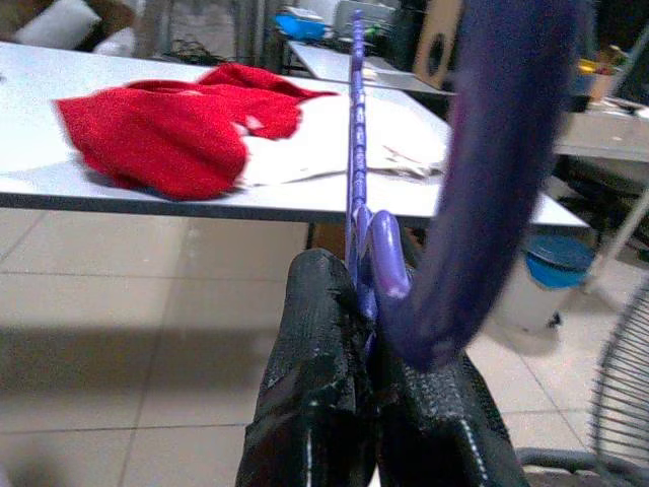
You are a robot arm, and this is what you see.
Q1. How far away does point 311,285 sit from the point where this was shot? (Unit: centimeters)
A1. 8

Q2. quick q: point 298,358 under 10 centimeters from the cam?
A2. yes

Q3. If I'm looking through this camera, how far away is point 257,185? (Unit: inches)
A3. 17

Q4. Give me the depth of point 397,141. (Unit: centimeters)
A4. 55

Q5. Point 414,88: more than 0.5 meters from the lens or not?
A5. yes

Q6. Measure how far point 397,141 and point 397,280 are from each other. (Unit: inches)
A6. 20

